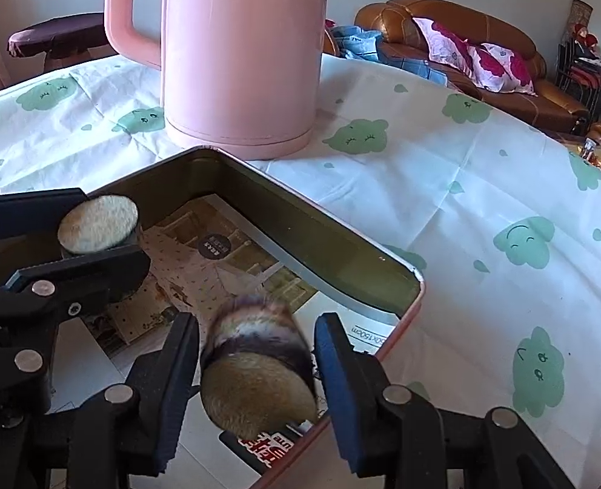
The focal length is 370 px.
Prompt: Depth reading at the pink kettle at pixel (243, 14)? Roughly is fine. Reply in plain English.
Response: The photo places the pink kettle at pixel (243, 14) at a depth of 220 millimetres.

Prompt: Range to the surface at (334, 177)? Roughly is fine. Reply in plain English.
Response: The distance from the camera to the surface at (334, 177) comes out to 281 millimetres.

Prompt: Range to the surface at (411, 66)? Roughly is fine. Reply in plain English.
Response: Seen from the camera, the surface at (411, 66) lies at a depth of 1349 millimetres.

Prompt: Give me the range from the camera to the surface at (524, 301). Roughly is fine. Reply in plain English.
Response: Seen from the camera, the surface at (524, 301) lies at a depth of 220 millimetres.

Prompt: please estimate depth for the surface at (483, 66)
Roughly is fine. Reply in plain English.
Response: The depth at the surface at (483, 66) is 2061 millimetres.

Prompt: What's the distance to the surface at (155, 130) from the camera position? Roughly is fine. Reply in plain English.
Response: Relative to the camera, the surface at (155, 130) sits at a depth of 301 millimetres.

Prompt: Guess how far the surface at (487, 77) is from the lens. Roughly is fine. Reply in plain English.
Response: The surface at (487, 77) has a depth from the camera of 2052 millimetres.

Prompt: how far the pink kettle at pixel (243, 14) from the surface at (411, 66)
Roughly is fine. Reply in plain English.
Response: A string stretched from the pink kettle at pixel (243, 14) to the surface at (411, 66) would measure 1356 millimetres.

